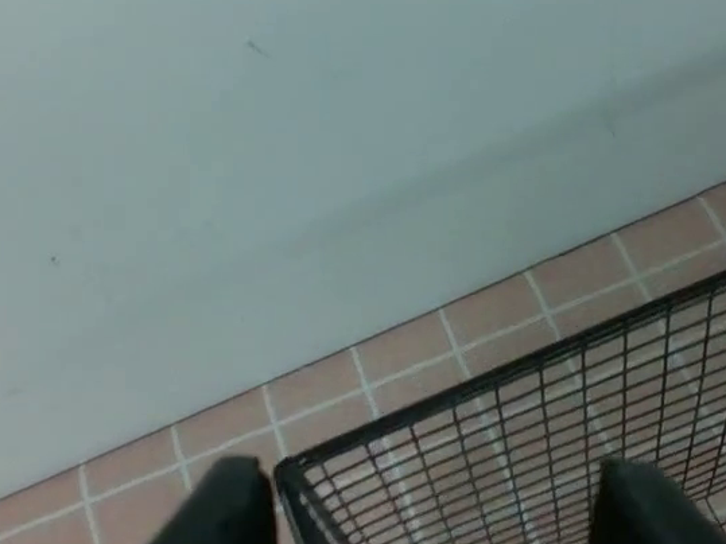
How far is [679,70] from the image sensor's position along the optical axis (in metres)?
0.520

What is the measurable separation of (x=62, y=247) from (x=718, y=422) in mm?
305

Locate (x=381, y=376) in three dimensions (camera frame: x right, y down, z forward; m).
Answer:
(0.010, 0.053, 0.612)

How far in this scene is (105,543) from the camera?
598 millimetres

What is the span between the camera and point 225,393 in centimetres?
61.1

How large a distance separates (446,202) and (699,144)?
0.137m

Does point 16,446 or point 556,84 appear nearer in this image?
point 556,84

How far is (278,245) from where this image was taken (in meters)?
0.517

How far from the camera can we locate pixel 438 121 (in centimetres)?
48.3

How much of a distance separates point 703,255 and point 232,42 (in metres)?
0.309

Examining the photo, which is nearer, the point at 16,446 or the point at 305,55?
the point at 305,55

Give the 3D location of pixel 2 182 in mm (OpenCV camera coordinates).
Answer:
(-122, -30, 417)

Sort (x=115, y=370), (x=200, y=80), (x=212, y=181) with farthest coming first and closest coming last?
(x=115, y=370)
(x=212, y=181)
(x=200, y=80)

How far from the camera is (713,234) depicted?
24.27 inches

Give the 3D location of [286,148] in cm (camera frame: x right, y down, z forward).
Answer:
(-2.9, -4.7, 46.1)

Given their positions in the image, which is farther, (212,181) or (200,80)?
(212,181)

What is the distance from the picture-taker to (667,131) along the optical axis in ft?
1.833

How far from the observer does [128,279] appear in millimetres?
495

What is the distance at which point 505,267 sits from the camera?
61.3 cm

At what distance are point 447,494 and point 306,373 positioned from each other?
0.099 metres

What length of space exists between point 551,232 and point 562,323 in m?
0.047

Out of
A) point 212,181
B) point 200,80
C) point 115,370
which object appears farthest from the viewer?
point 115,370

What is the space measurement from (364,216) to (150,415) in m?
0.160
